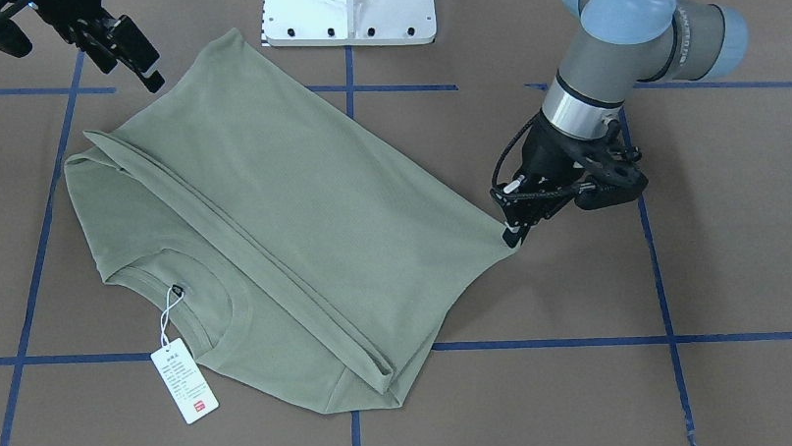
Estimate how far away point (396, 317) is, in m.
0.828
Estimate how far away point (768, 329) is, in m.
0.872
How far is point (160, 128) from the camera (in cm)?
93.8
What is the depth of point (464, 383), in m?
0.818
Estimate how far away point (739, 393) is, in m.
0.834
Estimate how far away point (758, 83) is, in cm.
104.0
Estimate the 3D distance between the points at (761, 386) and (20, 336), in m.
0.909
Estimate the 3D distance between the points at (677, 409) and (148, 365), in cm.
63.8
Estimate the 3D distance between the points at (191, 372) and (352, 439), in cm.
20.9
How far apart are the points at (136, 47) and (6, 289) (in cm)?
35.5
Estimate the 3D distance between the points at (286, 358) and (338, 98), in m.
0.396
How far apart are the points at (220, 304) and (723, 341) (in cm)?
63.6
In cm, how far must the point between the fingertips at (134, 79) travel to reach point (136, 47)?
10.7
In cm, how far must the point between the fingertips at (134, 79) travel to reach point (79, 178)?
16.8
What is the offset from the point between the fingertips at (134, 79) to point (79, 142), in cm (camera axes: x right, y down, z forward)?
-11.7, 6.0, 10.6
